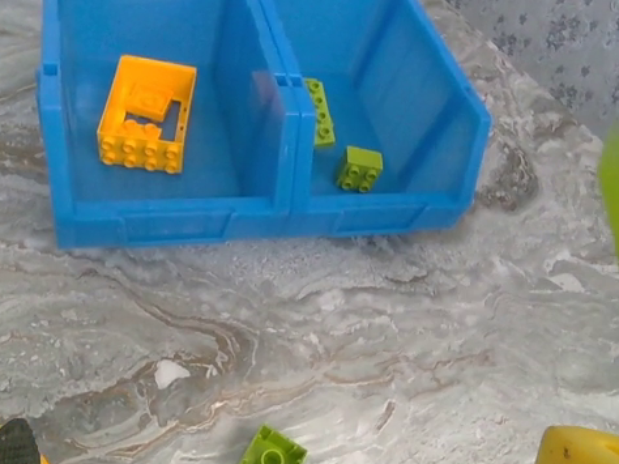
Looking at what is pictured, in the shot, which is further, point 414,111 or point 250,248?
point 414,111

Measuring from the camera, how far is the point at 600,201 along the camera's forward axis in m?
0.567

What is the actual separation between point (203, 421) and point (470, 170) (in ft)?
0.873

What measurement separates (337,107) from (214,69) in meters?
0.127

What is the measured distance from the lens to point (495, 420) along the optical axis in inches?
14.61

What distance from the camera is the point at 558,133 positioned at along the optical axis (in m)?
0.624

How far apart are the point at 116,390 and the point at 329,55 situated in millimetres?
390

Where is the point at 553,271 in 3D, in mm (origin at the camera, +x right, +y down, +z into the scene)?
(222, 36, 482)

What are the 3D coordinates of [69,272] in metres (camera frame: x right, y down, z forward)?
(-0.164, 0.028, 0.339)

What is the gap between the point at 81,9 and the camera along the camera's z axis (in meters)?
0.427

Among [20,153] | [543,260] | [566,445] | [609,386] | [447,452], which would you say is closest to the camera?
[566,445]

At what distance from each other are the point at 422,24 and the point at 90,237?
0.321 meters

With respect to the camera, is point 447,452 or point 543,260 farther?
point 543,260

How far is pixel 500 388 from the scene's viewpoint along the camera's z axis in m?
0.388

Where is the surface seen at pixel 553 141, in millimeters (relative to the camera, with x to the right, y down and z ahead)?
(278, -102, 611)

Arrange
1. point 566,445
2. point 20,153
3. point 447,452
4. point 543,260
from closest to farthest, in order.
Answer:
point 566,445
point 447,452
point 20,153
point 543,260

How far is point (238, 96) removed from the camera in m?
0.420

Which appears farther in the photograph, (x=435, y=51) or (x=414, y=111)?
(x=414, y=111)

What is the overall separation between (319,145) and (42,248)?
0.238 m

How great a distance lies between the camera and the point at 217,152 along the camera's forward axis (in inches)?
17.39

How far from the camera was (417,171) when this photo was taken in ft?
1.507

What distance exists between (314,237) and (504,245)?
186mm

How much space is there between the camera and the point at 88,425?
0.286 meters
